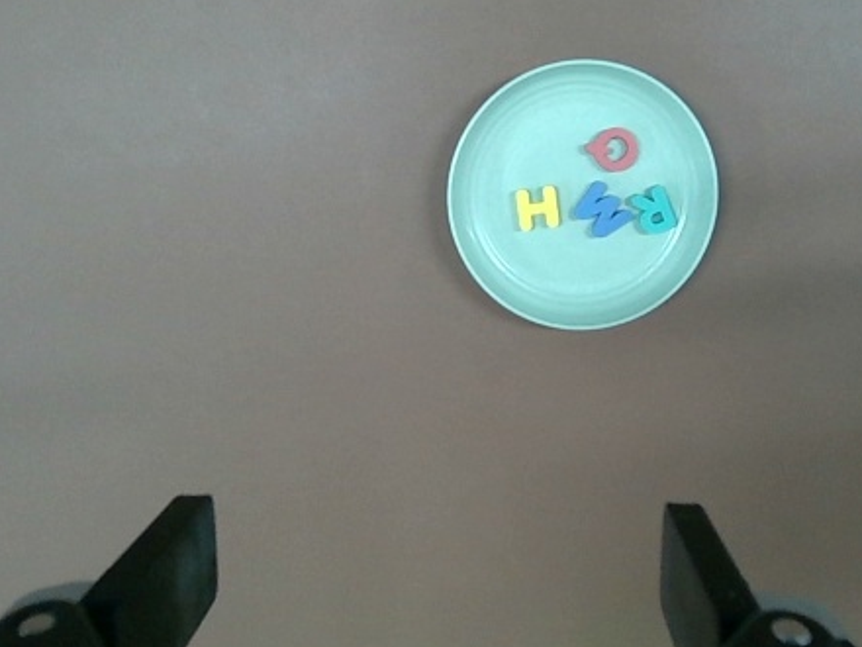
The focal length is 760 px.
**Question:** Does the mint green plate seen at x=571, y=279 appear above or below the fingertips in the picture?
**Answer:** above

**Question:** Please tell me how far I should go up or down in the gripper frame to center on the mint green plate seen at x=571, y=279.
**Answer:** 0.5 cm up

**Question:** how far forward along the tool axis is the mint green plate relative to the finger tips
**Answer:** 42.9 cm

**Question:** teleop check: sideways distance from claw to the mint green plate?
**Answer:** 7.4 cm to the right

